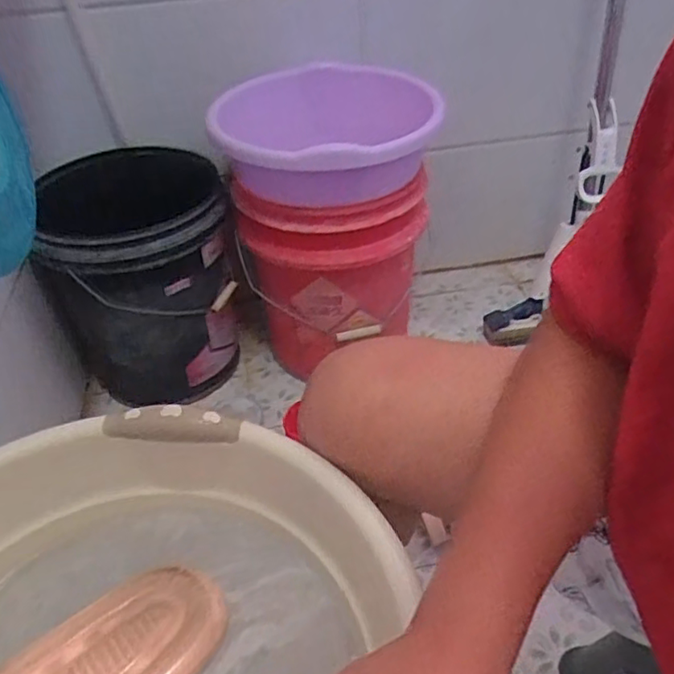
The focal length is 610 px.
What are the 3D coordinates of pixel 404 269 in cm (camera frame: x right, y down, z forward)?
(11.3, -11.3, 101.4)

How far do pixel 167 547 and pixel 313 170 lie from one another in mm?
499

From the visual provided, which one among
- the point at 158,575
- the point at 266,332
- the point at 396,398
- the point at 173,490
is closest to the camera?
the point at 396,398

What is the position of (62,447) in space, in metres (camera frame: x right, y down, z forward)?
(-0.228, 0.092, 0.504)

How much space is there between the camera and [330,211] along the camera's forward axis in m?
0.868

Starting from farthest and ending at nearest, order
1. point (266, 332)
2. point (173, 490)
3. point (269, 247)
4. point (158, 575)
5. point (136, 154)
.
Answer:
point (266, 332)
point (136, 154)
point (269, 247)
point (173, 490)
point (158, 575)

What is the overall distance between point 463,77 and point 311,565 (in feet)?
2.949

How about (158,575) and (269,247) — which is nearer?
(158,575)

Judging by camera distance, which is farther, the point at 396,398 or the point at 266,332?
the point at 266,332

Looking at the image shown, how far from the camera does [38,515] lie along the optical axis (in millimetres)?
511

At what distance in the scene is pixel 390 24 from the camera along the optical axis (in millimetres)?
1005

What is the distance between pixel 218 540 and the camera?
528 millimetres

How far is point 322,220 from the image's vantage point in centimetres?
88.0

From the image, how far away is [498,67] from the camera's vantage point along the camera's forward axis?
1098mm

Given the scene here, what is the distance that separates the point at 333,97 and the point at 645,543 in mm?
874

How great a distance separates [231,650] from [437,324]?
35.88 inches

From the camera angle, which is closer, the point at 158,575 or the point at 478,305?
the point at 158,575

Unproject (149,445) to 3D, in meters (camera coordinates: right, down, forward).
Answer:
(-0.160, 0.092, 0.519)

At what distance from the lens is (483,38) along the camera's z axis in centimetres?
105.0

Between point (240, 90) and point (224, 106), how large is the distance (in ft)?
0.127

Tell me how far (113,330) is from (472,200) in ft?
2.393

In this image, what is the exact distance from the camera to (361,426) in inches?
17.59

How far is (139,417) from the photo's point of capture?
1.695ft
